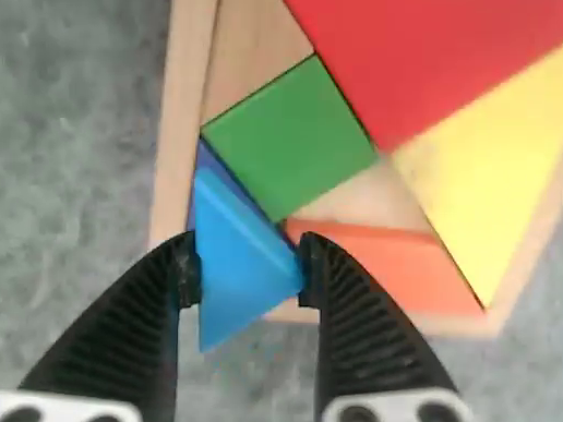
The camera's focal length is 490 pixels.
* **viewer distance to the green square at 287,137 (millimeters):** 132
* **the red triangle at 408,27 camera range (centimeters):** 12.3
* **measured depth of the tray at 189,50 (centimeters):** 12.1
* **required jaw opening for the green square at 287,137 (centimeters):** 3.6
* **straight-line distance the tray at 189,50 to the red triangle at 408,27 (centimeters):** 5.5
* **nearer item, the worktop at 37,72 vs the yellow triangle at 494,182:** worktop
